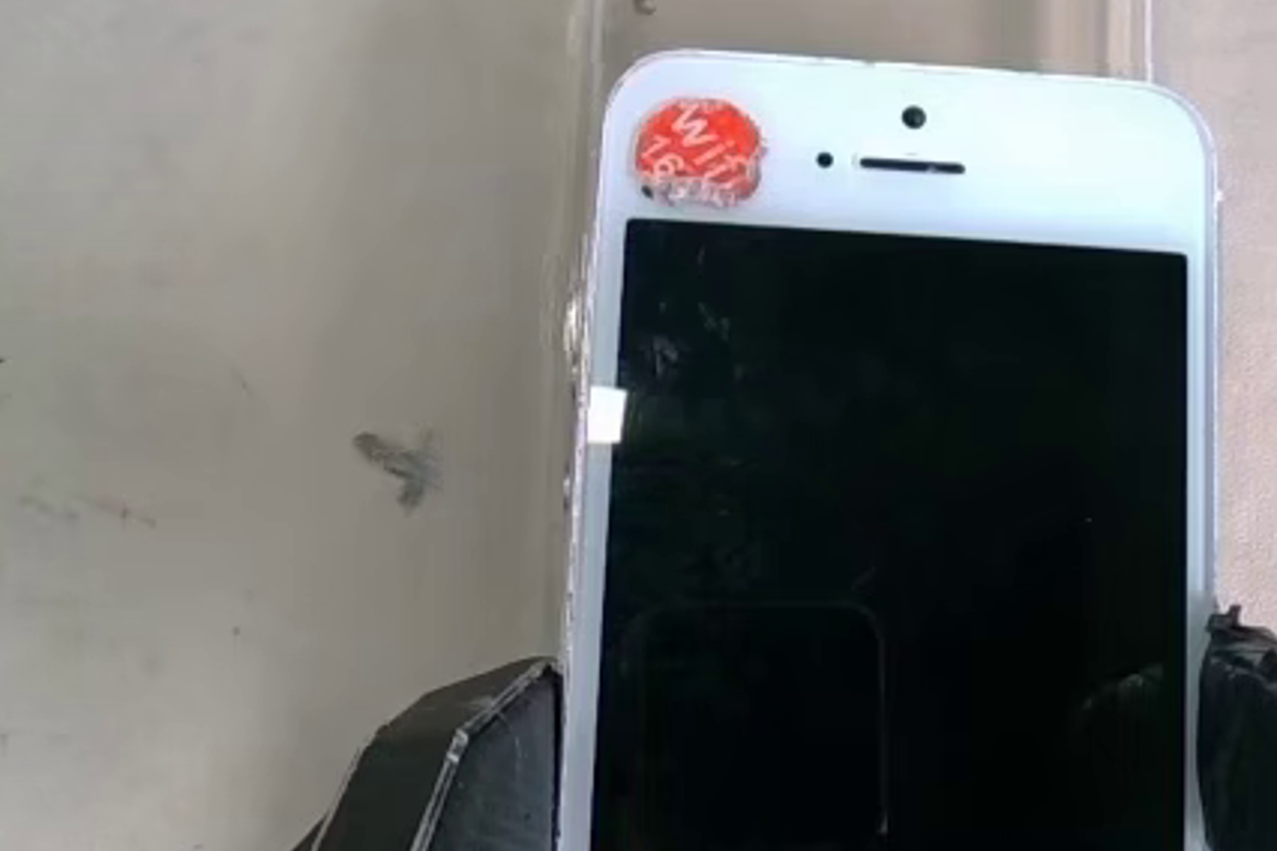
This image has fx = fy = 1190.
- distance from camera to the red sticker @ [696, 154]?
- 0.104 m.
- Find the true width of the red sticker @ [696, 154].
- 0.011 m.
